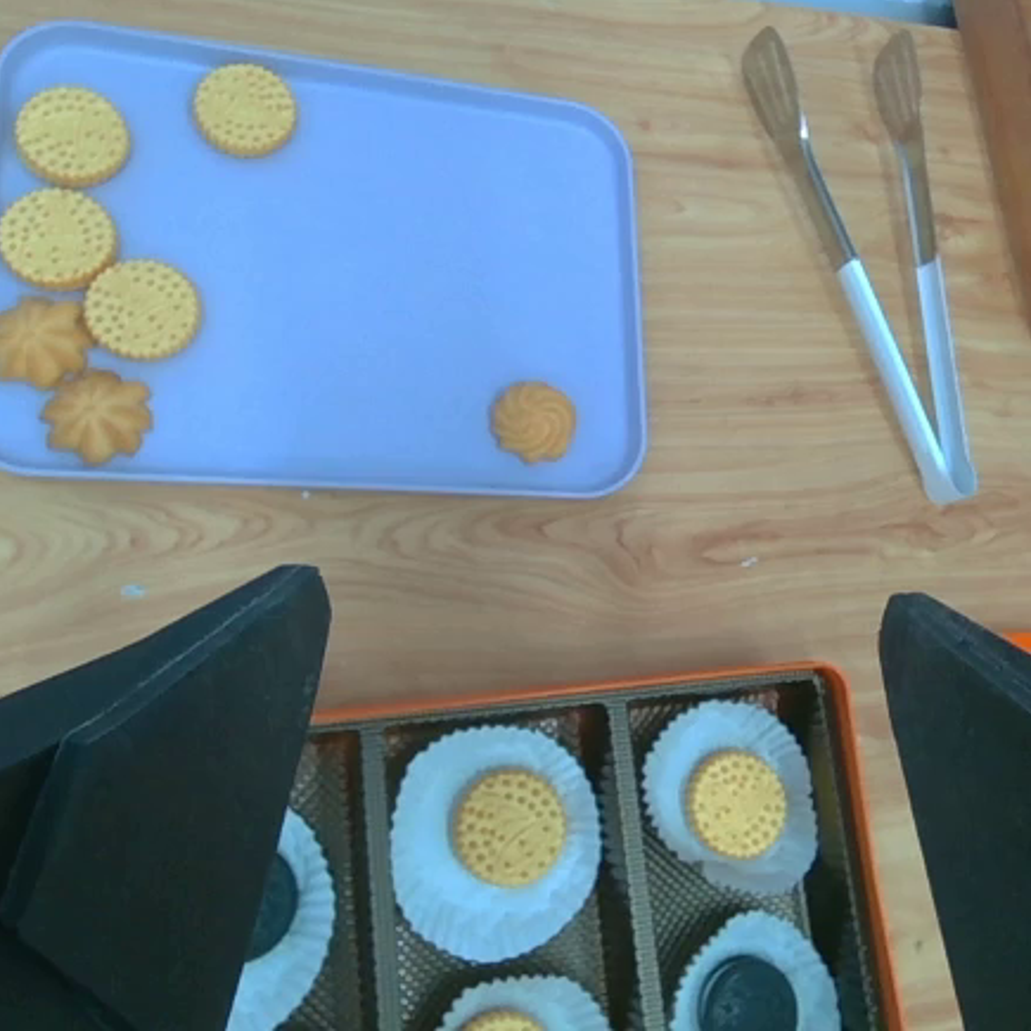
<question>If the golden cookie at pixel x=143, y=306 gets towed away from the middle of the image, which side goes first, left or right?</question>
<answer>left</answer>
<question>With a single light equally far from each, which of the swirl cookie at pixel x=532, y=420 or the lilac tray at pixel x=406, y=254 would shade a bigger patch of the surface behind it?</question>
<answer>the lilac tray</answer>
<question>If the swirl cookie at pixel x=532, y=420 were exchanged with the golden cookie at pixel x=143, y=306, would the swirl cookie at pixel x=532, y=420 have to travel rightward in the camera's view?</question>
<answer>no</answer>
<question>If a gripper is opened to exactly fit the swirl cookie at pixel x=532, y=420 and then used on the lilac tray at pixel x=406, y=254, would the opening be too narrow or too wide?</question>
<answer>too narrow</answer>
